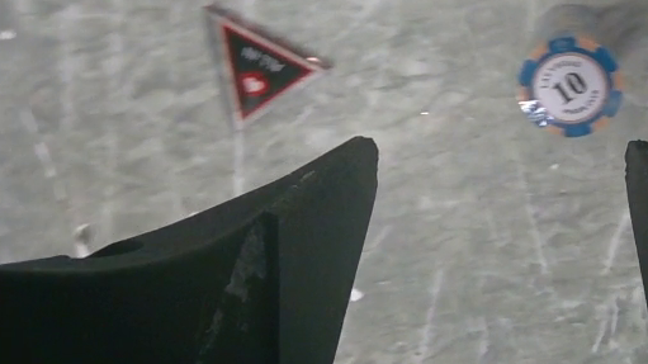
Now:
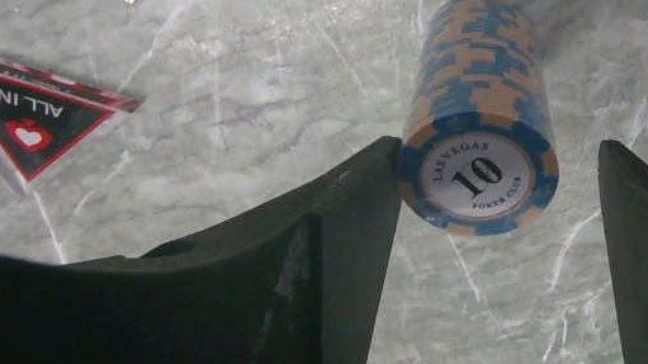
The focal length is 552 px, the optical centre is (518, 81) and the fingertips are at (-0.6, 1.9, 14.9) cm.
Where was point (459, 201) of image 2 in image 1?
[556, 105]
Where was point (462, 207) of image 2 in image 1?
[558, 111]
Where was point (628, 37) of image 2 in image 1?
out of view
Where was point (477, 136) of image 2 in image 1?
[572, 55]
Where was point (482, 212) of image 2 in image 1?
[570, 117]
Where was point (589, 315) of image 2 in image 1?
[637, 303]
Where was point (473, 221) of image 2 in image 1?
[564, 123]
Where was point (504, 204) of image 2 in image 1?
[584, 111]
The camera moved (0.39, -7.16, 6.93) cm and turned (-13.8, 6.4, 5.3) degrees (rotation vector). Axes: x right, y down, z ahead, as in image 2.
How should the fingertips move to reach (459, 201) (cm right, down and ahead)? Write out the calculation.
In image 1: (556, 105)
Lens distortion: small
Corrected for the turn = (556, 105) rotated by (13.8, -6.4, -5.3) degrees = (490, -30)
Parallax in y = -30 - 201 = -231 px
Pixels from centre = -30 - 81 = -111 px
Depth = (focal length * move down - pixels from centre * move ahead) / parallax = (552 * (-7.16) - (-111) * 6.93) / (-231) = (-3952.32 - (-769.23)) / (-231) = -3183.09 / (-231) = 13.8 cm
Right of the camera = (x - centre x) * depth / focal length = (459 - 518) * 13.8 / 552 = -1.5 cm
Down from the camera = (y - centre y) * depth / focal length = (201 - 81) * 13.8 / 552 = 3.0 cm
Offset = (right, down, depth) - fingertips = (-1.5, 3.0, 13.8) - (-0.6, 1.9, 14.9) = (-0.9, 1.1, -1.1) cm
Between the fingers? yes
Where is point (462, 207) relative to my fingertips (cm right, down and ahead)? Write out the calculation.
In image 1: (558, 111)
Lens distortion: small
Corrected for the turn = (558, 111) rotated by (13.8, -6.4, -5.3) degrees = (493, -24)
Parallax in y = -24 - 207 = -231 px
Pixels from centre = -24 - 81 = -105 px
Depth = (focal length * move down - pixels from centre * move ahead) / parallax = (552 * (-7.16) - (-105) * 6.93) / (-231) = (-3952.32 - (-727.65)) / (-231) = -3224.67 / (-231) = 14.0 cm
Right of the camera = (x - centre x) * depth / focal length = (462 - 518) * 14.0 / 552 = -1.4 cm
Down from the camera = (y - centre y) * depth / focal length = (207 - 81) * 14.0 / 552 = 3.2 cm
Offset = (right, down, depth) - fingertips = (-1.4, 3.2, 14.0) - (-0.6, 1.9, 14.9) = (-0.8, 1.3, -0.9) cm
Between the fingers? yes
